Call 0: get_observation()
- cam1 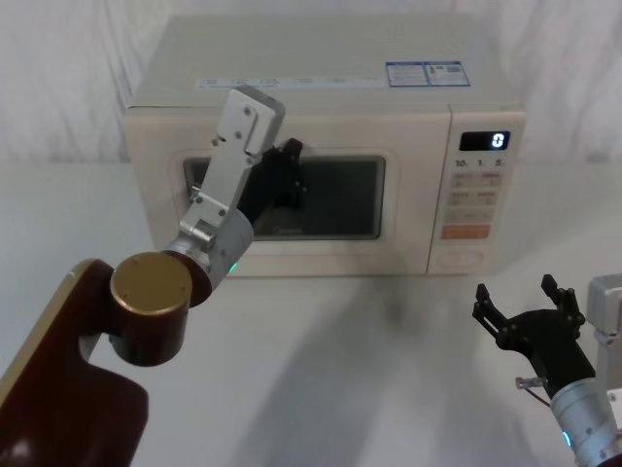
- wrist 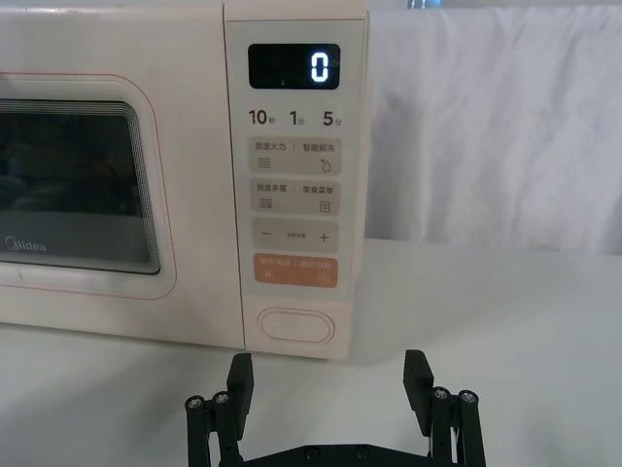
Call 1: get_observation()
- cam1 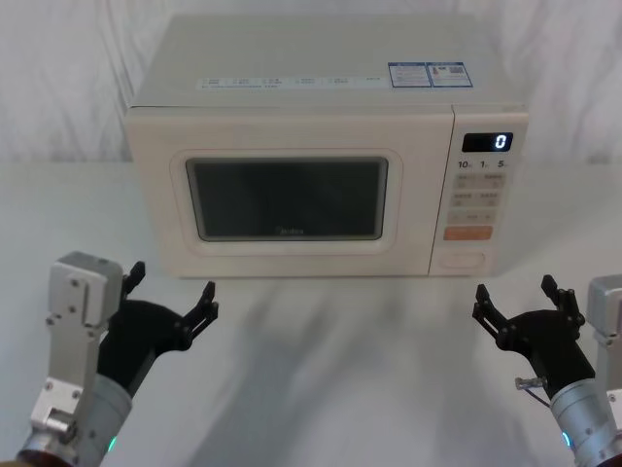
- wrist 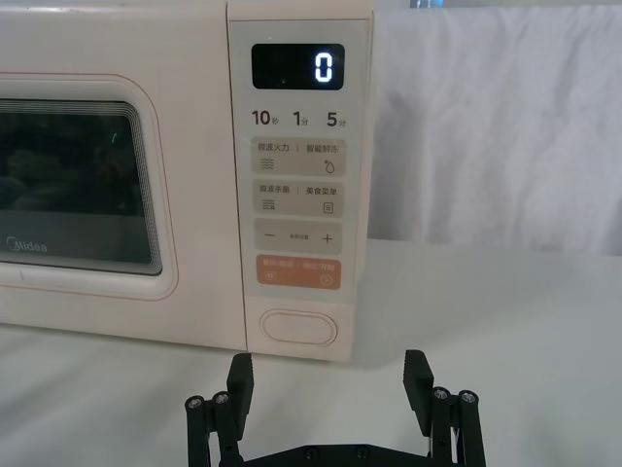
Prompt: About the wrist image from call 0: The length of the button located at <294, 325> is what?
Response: 5.8cm

